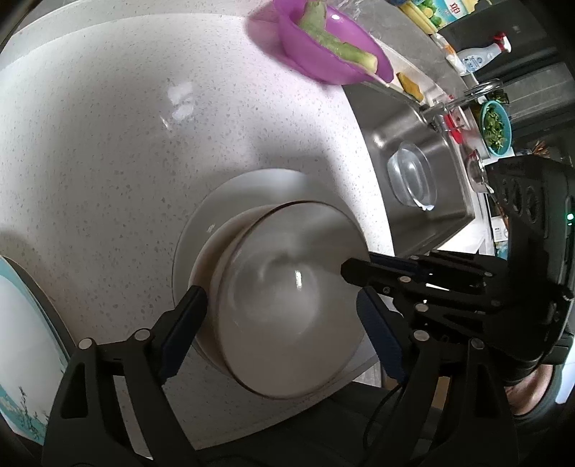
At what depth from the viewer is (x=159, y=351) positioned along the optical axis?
6.1 cm

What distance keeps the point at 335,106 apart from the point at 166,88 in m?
0.217

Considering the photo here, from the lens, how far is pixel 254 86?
0.209m

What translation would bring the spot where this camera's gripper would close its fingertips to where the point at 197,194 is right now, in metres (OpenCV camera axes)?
(-0.070, -0.068, 0.039)

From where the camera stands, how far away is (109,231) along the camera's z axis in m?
0.131

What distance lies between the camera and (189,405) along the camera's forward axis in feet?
0.442

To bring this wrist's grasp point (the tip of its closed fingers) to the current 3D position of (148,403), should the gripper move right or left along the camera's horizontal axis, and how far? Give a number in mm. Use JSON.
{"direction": "left", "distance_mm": 36}

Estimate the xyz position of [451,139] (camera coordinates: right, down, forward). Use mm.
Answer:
(819, -468, 792)

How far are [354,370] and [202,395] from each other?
6.90 inches

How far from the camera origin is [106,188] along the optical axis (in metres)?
0.132

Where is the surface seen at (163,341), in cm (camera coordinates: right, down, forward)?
(-4.3, 3.8, 6.5)

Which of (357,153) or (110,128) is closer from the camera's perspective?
(110,128)

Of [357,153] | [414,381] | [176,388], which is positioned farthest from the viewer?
[357,153]

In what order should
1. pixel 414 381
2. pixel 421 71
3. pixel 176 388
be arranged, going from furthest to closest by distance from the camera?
pixel 421 71 > pixel 176 388 > pixel 414 381

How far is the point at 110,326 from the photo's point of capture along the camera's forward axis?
12.0 centimetres

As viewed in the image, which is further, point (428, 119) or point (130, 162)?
point (428, 119)

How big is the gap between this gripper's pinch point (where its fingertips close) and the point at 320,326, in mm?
53

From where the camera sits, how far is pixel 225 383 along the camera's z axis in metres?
0.153

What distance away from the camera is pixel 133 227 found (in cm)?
14.1

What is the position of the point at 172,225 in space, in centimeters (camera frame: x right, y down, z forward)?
(-8.6, -0.8, 15.7)

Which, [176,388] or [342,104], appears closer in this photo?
[176,388]

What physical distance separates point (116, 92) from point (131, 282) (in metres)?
0.179

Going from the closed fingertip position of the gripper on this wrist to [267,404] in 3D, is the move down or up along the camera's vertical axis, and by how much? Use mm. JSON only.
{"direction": "down", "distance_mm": 125}

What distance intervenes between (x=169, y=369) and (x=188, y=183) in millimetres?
143

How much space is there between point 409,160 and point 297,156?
0.901 m

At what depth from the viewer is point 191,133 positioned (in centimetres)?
17.1
